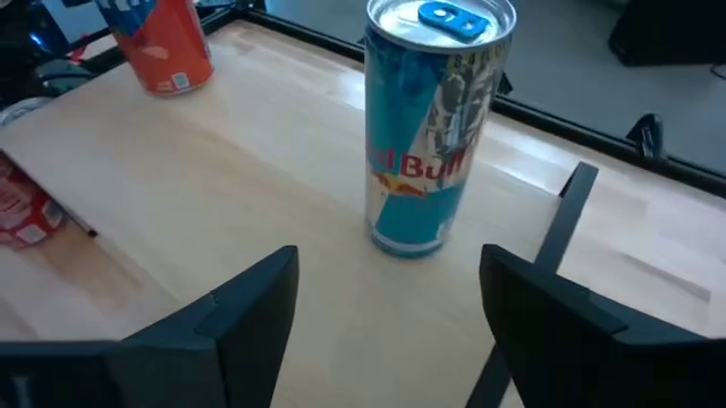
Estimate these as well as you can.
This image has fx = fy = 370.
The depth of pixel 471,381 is 183 millimeters.
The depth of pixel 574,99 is 1940 millimeters.
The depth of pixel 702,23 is 1926 millimeters.
